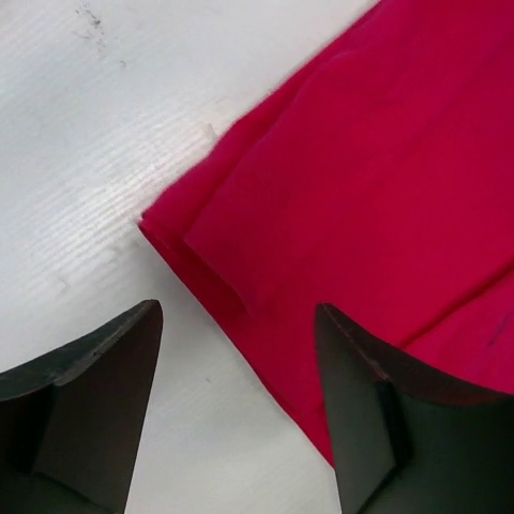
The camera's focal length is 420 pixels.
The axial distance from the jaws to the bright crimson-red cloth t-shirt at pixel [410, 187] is four inches.
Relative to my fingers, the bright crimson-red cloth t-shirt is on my right.
